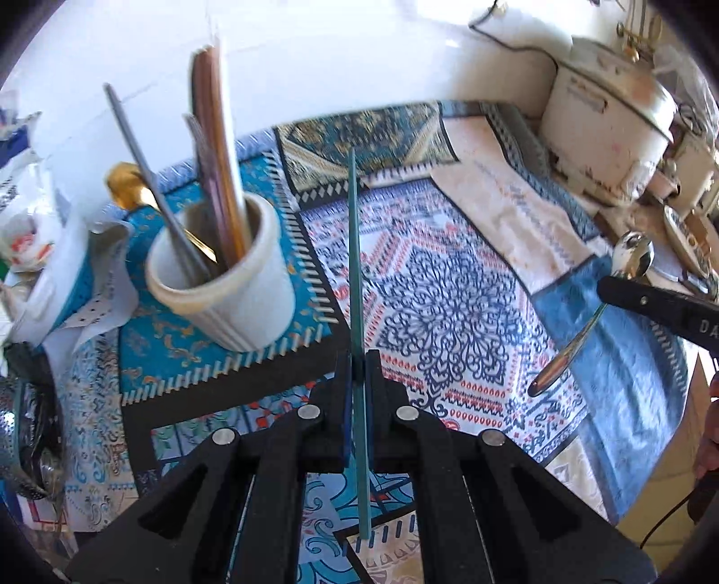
how far is pixel <492, 307> from pixel <548, 447> in real life
(in centimetres) Reply in plain English.
Pixel <492, 307> lies at a distance from pixel <548, 447> of about 13.8 centimetres.

Less than 11 centimetres between the lens and pixel <221, 360>? Return a boolean.
False

Estimate the distance from the camera to pixel <456, 175>. (in centimetres) Reply in plain English.
Relative to the camera, pixel <456, 175> sits at a depth of 33.2 centimetres.

What's farther from the viewpoint: pixel <590, 301> or pixel <548, 447>? Reply in plain English.
Looking at pixel <590, 301> and pixel <548, 447>, the one further back is pixel <590, 301>.

Find the depth of pixel <492, 307>. (in centimetres) Reply in plain English.
The distance from the camera to pixel <492, 307> is 22.7 centimetres.

